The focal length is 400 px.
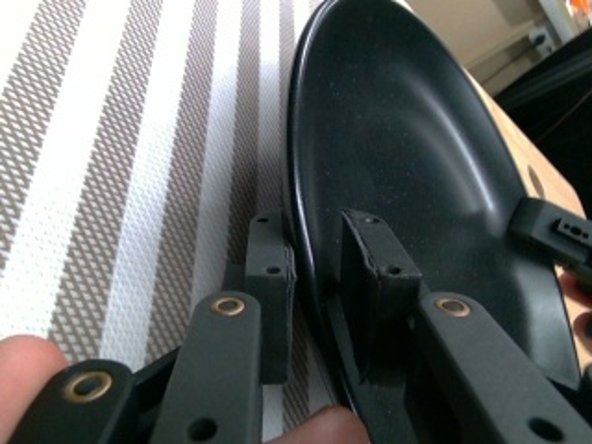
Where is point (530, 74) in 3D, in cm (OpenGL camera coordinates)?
(83.4, 52.5, -145.9)

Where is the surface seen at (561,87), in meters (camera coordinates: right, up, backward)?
(0.879, 0.445, -1.359)

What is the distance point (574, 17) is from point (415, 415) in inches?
79.96

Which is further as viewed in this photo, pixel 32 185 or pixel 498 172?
pixel 498 172

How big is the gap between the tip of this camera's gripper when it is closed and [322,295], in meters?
0.027

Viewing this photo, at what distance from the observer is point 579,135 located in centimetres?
135.9

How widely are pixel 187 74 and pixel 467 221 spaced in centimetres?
16.5

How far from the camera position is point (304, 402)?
118mm

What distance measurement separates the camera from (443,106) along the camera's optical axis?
0.747 ft

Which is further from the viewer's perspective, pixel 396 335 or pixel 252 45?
pixel 252 45

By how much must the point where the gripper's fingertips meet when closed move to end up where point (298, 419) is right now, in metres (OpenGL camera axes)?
(-0.004, -0.050, -0.003)

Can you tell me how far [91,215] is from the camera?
100 mm

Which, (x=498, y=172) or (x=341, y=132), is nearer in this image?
(x=341, y=132)

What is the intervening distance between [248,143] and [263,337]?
89 mm

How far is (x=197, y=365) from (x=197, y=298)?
0.190 ft

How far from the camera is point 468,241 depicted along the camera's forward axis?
218 millimetres

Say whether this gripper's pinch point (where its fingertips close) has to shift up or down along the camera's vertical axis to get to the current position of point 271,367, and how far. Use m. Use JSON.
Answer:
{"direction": "down", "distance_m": 0.021}

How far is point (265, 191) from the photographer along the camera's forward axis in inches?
5.62

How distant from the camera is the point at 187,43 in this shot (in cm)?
14.4

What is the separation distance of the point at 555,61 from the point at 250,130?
62.99 inches

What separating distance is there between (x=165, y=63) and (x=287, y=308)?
3.89 inches

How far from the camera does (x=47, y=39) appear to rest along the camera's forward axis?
0.349 feet

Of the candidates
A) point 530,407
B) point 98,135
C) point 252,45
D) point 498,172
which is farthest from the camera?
point 498,172

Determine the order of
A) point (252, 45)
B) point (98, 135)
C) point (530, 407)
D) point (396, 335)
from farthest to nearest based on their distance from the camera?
1. point (252, 45)
2. point (98, 135)
3. point (396, 335)
4. point (530, 407)

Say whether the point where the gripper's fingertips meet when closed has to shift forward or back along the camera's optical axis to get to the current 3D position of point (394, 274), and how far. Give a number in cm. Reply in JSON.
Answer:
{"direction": "back", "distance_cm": 3.8}

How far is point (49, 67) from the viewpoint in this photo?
104 millimetres

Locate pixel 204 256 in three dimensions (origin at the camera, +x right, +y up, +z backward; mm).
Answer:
(-28, -10, -120)
